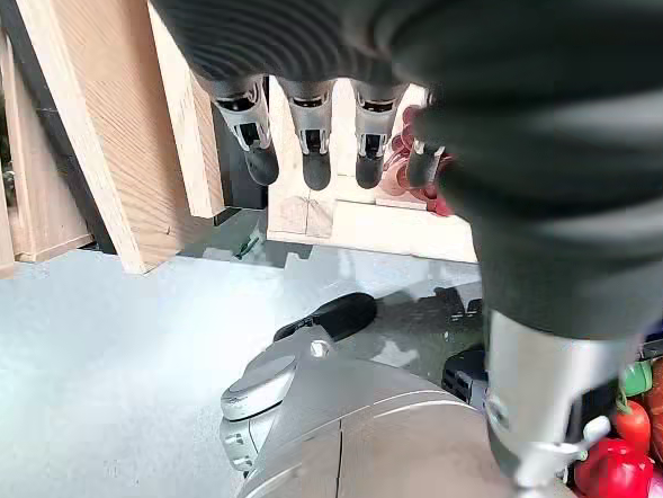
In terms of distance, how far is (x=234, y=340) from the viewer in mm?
697

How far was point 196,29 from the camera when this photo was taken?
0.226ft

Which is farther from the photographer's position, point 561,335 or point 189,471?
point 189,471

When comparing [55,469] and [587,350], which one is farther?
[55,469]

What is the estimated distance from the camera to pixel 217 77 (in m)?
0.089

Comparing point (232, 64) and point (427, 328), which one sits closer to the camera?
point (232, 64)

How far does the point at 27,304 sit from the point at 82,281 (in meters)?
0.098

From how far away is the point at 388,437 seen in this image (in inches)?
5.68

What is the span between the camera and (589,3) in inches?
1.47

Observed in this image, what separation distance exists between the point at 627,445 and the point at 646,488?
0.179ft

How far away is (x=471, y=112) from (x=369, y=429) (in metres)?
0.146

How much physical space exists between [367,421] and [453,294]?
0.556m

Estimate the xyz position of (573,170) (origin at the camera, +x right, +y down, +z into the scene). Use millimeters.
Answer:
(31, -10, 45)

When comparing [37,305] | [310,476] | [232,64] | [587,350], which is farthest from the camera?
[37,305]

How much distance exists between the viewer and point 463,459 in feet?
0.391

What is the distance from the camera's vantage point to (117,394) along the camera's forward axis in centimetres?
67.0

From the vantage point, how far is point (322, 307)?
60.8 cm

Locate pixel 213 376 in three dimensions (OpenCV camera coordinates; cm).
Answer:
(-23.2, 25.3, 69.4)

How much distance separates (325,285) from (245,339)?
0.627 ft

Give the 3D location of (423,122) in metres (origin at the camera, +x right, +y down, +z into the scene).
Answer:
(0.016, -0.021, 0.060)

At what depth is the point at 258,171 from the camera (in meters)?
0.170

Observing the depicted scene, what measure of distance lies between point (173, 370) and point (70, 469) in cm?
26.3

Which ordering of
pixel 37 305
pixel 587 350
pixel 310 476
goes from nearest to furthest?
pixel 587 350 < pixel 310 476 < pixel 37 305
